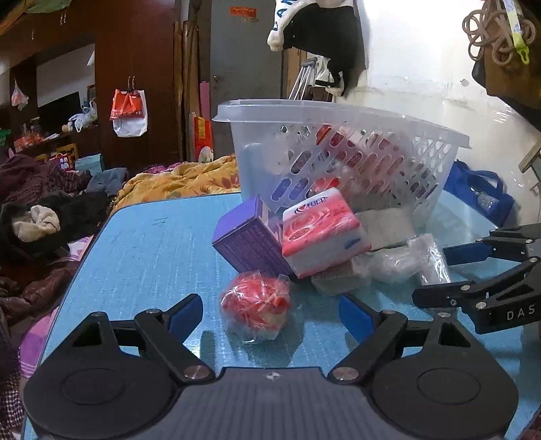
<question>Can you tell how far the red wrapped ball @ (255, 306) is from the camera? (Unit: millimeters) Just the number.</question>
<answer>131</answer>
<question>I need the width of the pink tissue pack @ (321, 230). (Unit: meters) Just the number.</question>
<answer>0.054</answer>
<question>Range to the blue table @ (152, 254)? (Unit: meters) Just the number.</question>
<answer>0.229</answer>
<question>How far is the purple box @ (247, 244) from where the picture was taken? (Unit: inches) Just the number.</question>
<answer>6.6</answer>
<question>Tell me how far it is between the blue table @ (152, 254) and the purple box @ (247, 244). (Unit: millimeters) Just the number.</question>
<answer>119</answer>
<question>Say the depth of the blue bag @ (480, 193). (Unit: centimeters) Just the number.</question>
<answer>53.7</answer>
